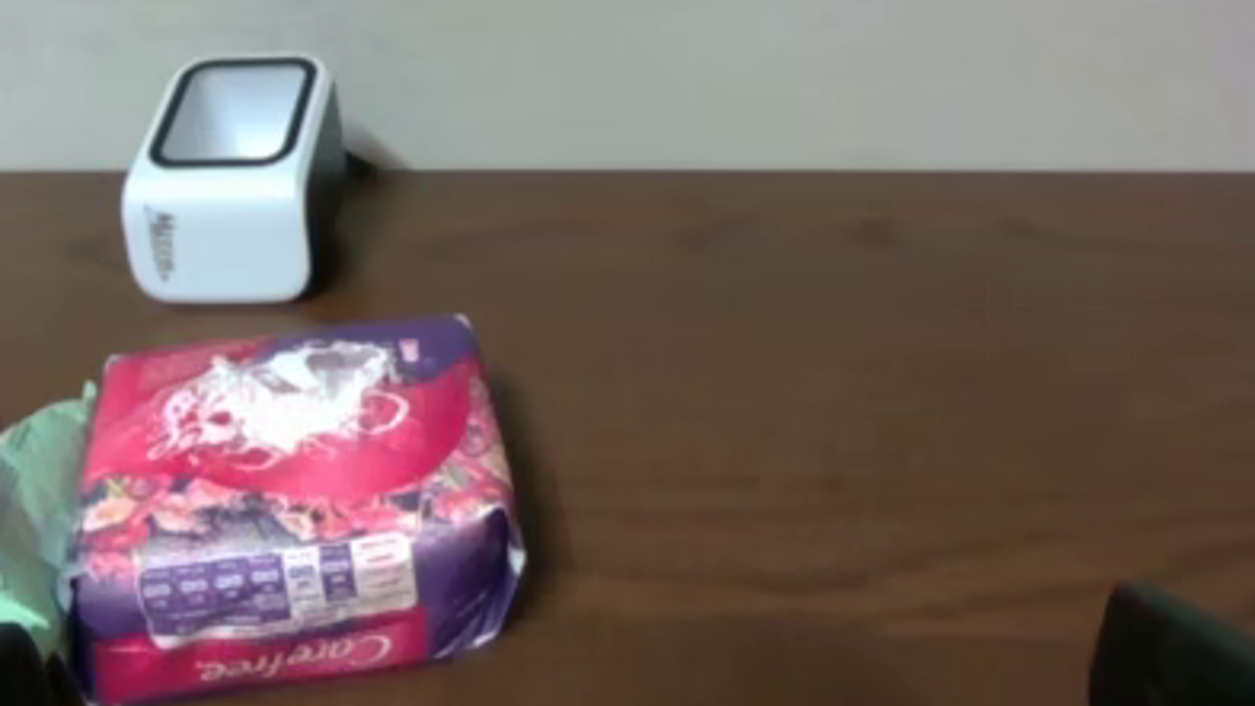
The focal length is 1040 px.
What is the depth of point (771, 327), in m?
0.46
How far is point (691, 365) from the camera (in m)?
0.43
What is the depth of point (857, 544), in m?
0.34
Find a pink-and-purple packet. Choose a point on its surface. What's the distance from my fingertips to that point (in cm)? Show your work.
Where the fingertips would meet: at (544, 702), depth ≈ 9.5 cm
Pink-and-purple packet: at (295, 544), depth ≈ 28.0 cm
Forward = object depth - fingertip depth = 28.0 - 9.5 = 18.5 cm
Right of the fingertips ≈ -6.8 cm
Down from the fingertips ≈ 2.6 cm
Total distance = sqrt(forward^2 + right^2 + down^2) = sqrt(18.5^2 + (-6.8)^2 + 2.6^2) = 19.9 cm
